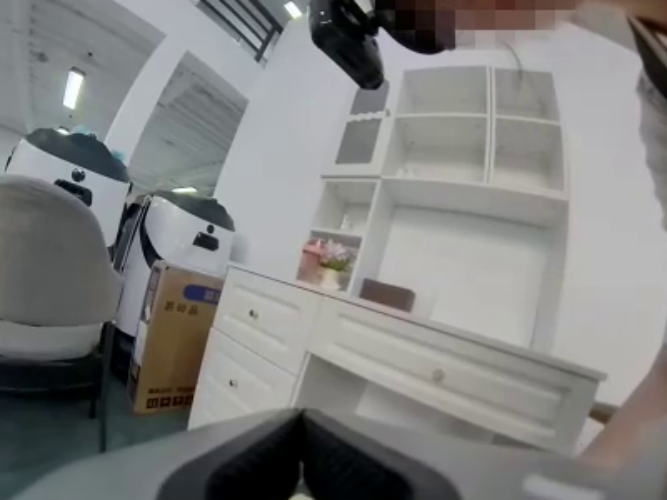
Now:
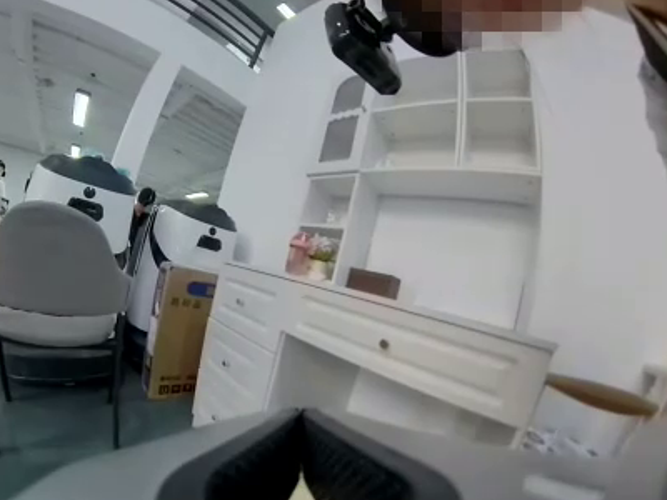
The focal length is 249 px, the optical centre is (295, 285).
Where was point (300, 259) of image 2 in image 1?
[313, 266]
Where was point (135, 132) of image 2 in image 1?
[129, 118]
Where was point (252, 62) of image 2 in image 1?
[258, 56]
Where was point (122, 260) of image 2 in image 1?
[112, 255]
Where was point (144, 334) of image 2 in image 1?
[131, 339]
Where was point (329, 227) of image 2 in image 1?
[344, 234]
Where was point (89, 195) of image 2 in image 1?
[77, 178]
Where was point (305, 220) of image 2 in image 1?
[318, 225]
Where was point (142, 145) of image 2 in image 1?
[136, 133]
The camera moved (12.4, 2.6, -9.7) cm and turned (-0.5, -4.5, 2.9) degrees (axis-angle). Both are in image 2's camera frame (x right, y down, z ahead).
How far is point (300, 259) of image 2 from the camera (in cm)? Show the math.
Match in image 1: (313, 266)
Lens distortion: small
Corrected for the turn = (313, 266) rotated by (0.5, 4.5, -2.9) degrees = (332, 262)
Shift in x = 332 - 300 = 32 px
Pixels from centre = 332 - 295 = 37 px
Depth = (focal length * move right - pixels from centre * move ahead) / shift = (249 * 12.4 - 37 * (-9.7)) / 32 = (3087.6 - (-358.9)) / 32 = 3446.5 / 32 = 107.7 cm
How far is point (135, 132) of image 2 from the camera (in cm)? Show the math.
Match in image 1: (129, 118)
Lens distortion: too large to triangulate
Estimated depth ≈ 163.5 cm
